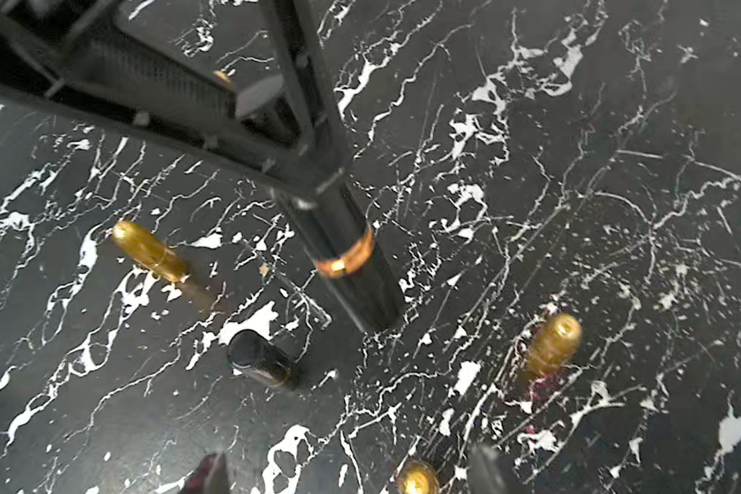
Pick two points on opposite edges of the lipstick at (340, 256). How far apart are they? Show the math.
Physical size ≈ 1.8 cm
Opposite edges: (317, 270), (375, 237)
Size in pixels = √((375 - 317)² + (270 - 237)²) = 67 px
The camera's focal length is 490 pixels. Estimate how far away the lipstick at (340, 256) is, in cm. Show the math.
Depth = focal length × physical size / size in pixels = 490 × 1.8 / 67 = 13.2 cm
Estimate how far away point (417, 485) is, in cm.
21.5
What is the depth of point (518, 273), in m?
0.320
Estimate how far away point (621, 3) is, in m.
0.402
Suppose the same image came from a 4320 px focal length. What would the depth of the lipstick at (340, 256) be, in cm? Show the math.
Depth = focal length × physical size / size in pixels = 4320 × 1.8 / 67 = 116.1 cm
